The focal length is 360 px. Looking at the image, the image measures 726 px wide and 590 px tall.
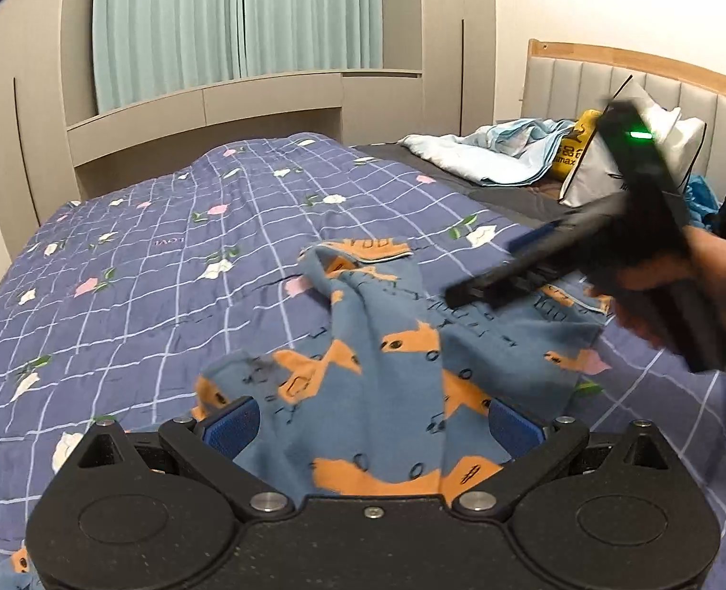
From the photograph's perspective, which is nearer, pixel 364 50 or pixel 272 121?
pixel 272 121

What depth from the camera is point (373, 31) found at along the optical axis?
179.5 cm

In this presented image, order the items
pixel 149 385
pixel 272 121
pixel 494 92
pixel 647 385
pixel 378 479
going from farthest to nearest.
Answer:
pixel 494 92
pixel 272 121
pixel 149 385
pixel 647 385
pixel 378 479

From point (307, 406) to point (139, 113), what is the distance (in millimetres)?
1651

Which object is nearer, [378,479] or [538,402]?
[378,479]

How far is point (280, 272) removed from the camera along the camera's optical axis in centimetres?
38.0

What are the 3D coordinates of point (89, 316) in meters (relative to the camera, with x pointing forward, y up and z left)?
(0.346, -0.021, 0.341)

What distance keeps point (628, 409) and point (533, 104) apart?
5.379 ft

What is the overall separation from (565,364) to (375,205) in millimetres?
397

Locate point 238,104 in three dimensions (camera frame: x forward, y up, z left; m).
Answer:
(1.389, 0.877, 0.572)

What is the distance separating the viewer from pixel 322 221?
495mm

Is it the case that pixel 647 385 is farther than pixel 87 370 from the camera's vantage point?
No

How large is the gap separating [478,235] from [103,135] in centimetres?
164.5

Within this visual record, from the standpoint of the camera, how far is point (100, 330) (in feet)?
1.06

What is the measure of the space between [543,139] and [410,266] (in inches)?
31.29

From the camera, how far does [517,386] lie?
223 millimetres

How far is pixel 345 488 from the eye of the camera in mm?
156

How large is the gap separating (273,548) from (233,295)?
345 mm

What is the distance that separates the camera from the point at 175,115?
1.29 meters

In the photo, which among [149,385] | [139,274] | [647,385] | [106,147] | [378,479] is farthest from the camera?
[106,147]

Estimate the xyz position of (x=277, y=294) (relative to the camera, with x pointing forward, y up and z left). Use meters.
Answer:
(0.347, 0.001, 0.085)

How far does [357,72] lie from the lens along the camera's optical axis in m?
1.55

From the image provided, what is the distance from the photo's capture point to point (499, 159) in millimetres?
903
